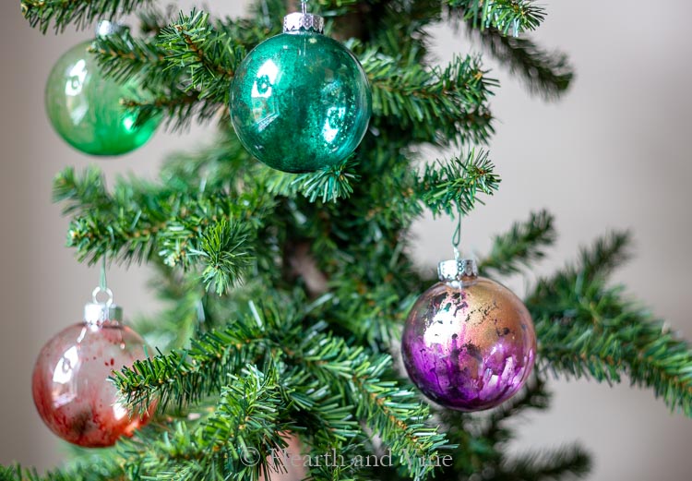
The distance of the purple and copper ball ornament at (468, 341) from the spot at pixel (271, 325) is about 0.119 metres.
The distance from the camera to the purple and copper ball ornament at (468, 341) is 0.526 metres.
Checking the spot at pixel (310, 67) against the spot at pixel (117, 234), the one with less depth is the spot at pixel (310, 67).
As far as I can tell, the pink speckled ball ornament at (87, 378) is 0.553 metres from the camera.
When the spot at pixel (271, 325) and the silver ornament cap at (304, 23) are compared by camera distance, the farther is the spot at pixel (271, 325).
A string stretched from the spot at pixel (101, 378) to the pink speckled ball ornament at (87, 378) would measure 0.007 metres.
